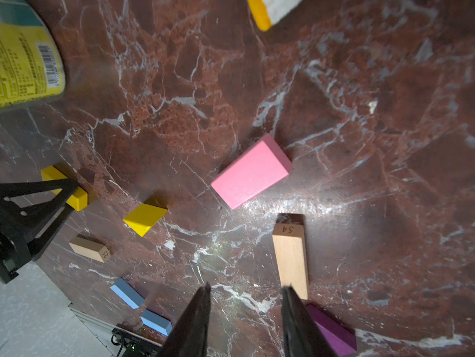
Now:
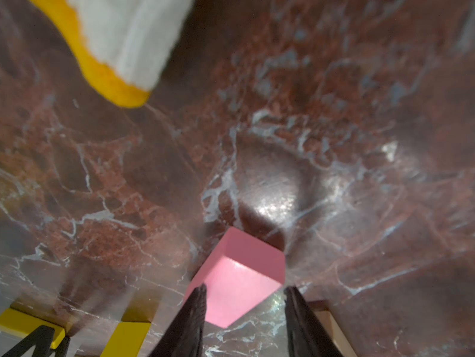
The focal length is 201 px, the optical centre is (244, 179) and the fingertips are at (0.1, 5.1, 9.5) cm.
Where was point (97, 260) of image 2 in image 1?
[160, 138]
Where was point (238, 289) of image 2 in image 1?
[255, 174]
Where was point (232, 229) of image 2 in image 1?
[267, 135]
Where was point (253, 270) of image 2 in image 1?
[274, 158]
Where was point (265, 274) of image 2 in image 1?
[280, 163]
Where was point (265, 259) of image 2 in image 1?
[282, 158]
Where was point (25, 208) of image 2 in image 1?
[136, 79]
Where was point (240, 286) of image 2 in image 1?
[258, 172]
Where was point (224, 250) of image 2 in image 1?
[263, 139]
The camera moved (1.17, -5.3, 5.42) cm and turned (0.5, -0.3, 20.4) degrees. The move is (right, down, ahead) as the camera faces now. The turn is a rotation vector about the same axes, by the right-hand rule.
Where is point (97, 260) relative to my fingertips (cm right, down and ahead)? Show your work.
In image 1: (160, 138)
Lens distortion: small, but non-square pixels can throw off triangulation
Depth ≈ 12.8 cm
Right of the camera ≈ -9.4 cm
Down from the camera ≈ 4.8 cm
From the fingertips = (right, down, depth) - fingertips = (-9.4, 4.8, 12.8) - (0.1, 5.1, 9.5) = (-9.5, -0.3, 3.3) cm
If I closed now, would that point be between the fingertips? no
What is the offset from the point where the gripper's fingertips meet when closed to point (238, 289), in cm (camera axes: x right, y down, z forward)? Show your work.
In image 1: (255, 174)
Lens distortion: small
Without the rotation = (255, 174) rotated by (-0.5, 0.3, -20.4) degrees = (254, 172)
Disparity in y = 172 - 289 = -117 px
Pixels from centre = 172 - 179 = -7 px
Depth = (focal length × move down - pixels from centre × move ahead) / disparity = (201 × (-5.3) - (-7) × 5.42) / (-117) = (-1065.3 - (-37.94)) / (-117) = -1027.36 / (-117) = 8.8 cm
Right of the camera ≈ -0.3 cm
Down from the camera ≈ 4.5 cm
From the fingertips = (right, down, depth) - fingertips = (-0.3, 4.5, 8.8) - (0.1, 5.1, 9.5) = (-0.4, -0.6, -0.7) cm
If I closed now, would that point be between the fingertips? yes
